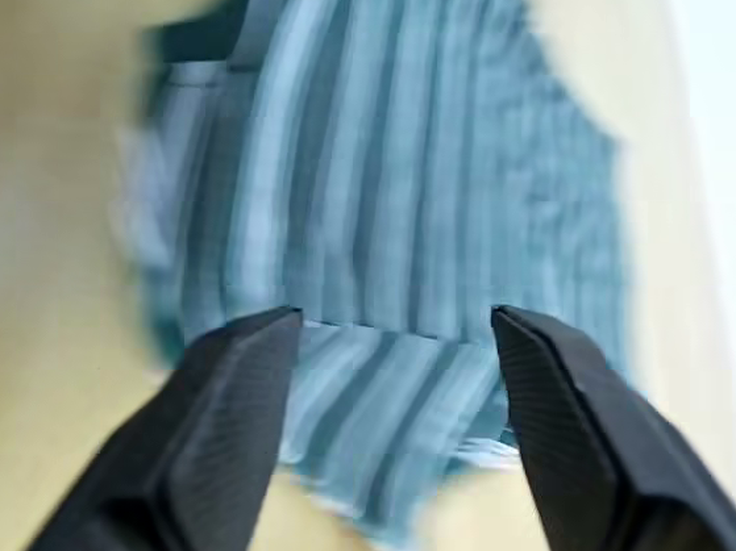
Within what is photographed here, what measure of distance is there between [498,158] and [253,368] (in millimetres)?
237

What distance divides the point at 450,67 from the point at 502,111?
0.173 ft

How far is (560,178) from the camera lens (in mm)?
309

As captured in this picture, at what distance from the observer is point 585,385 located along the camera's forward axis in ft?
0.204

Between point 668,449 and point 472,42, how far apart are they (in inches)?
10.76

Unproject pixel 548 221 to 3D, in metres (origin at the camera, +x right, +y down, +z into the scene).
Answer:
(0.128, -0.038, 0.289)

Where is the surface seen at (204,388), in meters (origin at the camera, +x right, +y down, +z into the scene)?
(-0.025, 0.017, 0.060)

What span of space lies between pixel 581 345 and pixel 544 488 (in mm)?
26

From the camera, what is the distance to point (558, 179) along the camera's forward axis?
1.013ft

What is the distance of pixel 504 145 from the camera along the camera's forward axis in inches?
10.63

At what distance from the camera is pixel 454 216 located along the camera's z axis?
0.226 m

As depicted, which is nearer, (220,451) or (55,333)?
(220,451)

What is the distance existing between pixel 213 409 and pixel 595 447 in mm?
56

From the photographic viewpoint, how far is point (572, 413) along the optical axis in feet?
0.201

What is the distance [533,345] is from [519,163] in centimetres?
23.4

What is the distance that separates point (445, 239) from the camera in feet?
0.715

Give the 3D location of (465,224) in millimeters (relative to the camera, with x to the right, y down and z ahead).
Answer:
(56, -29, 230)

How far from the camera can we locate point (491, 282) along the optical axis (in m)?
0.234

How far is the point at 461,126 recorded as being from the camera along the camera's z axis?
24.4 centimetres
